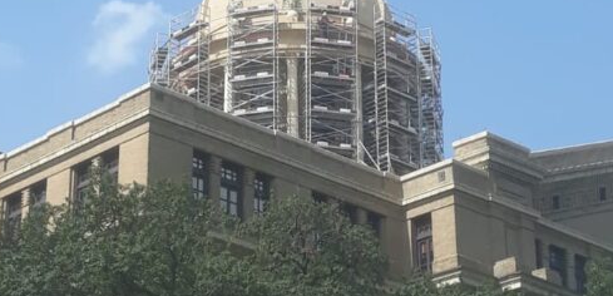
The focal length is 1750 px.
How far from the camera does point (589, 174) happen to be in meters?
70.3

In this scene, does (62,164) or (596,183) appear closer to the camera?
(62,164)

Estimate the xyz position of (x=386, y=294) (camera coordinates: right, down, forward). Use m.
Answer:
(2.38, 4.35, 52.34)

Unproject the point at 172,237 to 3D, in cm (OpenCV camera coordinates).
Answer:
(-340, 227, 4431)

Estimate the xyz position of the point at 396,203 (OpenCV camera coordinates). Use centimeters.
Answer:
(330, 204, 6445)

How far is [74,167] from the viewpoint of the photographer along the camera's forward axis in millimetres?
59473

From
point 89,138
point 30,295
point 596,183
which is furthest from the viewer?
point 596,183

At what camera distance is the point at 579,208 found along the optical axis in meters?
70.4

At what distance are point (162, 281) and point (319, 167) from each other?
20000 millimetres

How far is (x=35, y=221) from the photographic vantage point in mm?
45756

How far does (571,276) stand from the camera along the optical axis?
67180mm

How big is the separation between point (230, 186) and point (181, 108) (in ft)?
11.4

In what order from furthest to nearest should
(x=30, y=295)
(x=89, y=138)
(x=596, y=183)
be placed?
1. (x=596, y=183)
2. (x=89, y=138)
3. (x=30, y=295)

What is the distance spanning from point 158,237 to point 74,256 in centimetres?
220

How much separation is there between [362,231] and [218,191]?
12031mm

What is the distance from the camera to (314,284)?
4585 cm

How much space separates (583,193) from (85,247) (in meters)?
31.8

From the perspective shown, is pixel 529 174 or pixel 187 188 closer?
pixel 187 188

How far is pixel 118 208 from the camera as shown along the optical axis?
4586cm

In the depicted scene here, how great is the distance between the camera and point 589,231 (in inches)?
2770

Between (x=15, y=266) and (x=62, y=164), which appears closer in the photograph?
(x=15, y=266)

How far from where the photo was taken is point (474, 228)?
6318cm

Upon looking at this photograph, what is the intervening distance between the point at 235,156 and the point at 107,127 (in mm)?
4642
